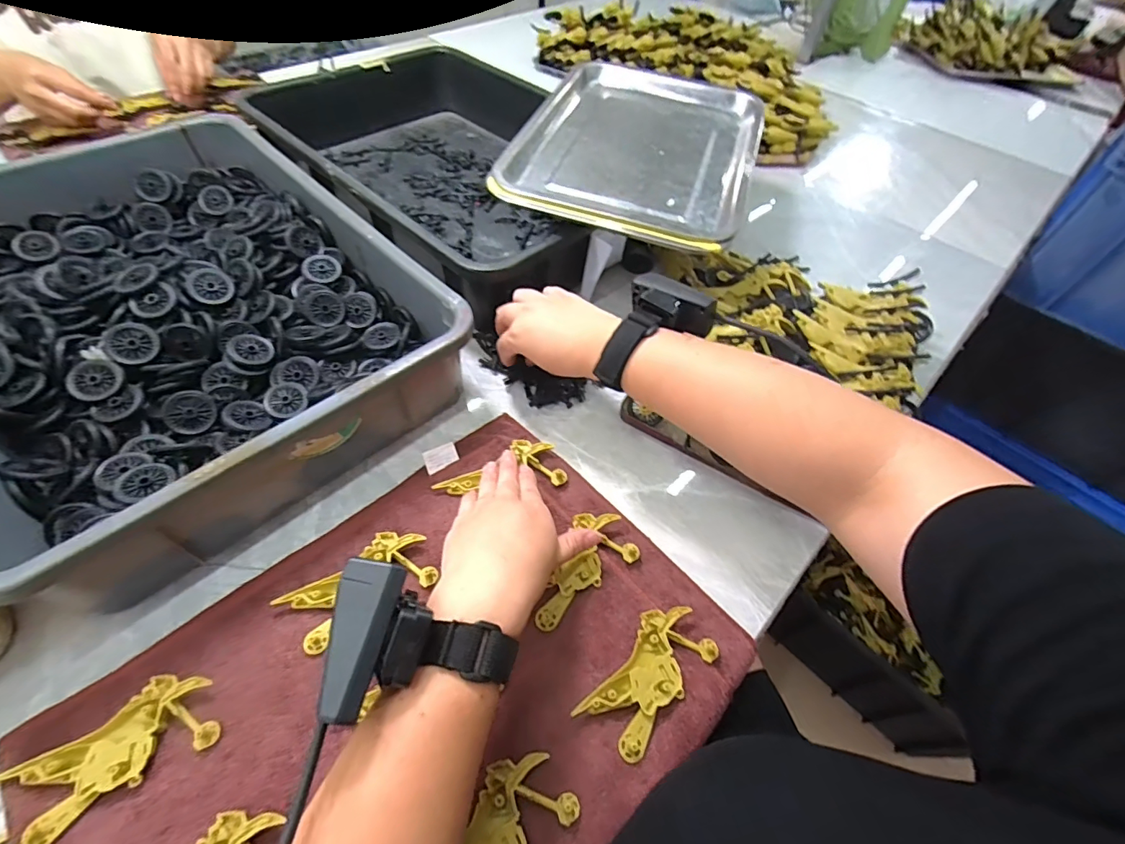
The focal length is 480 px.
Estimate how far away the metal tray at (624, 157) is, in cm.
57.4
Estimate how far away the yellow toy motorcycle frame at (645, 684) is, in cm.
33.4
